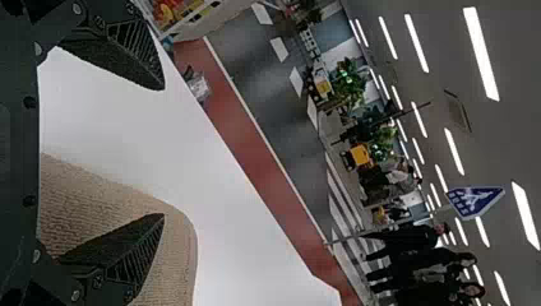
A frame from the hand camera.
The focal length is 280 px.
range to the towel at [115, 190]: 21 cm
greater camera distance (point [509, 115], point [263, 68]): point [263, 68]
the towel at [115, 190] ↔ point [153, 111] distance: 15 cm
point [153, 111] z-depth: 33 cm
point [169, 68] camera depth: 40 cm
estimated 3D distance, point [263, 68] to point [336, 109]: 467 cm
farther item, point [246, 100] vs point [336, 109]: point [336, 109]
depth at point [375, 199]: 749 cm
